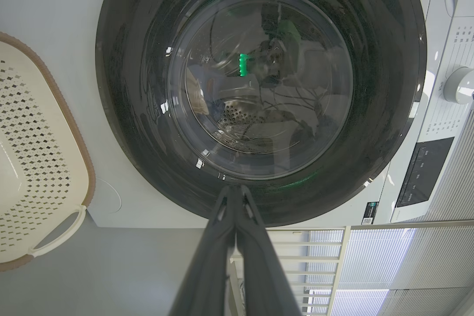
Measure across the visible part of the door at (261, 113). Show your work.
True size ≈ 44.0 cm
Edge pixels: (105, 113), (408, 113)
Apparent size = 408 − 105 = 303 px
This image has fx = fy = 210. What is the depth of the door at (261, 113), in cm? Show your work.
Distance from the camera = focal length × true size / apparent size = 210 × 44.0 / 303 = 30.5 cm
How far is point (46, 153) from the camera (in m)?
0.38
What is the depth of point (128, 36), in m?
0.28
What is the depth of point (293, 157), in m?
0.38
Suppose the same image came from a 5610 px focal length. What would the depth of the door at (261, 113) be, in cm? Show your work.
Distance from the camera = focal length × true size / apparent size = 5610 × 44.0 / 303 = 814.7 cm
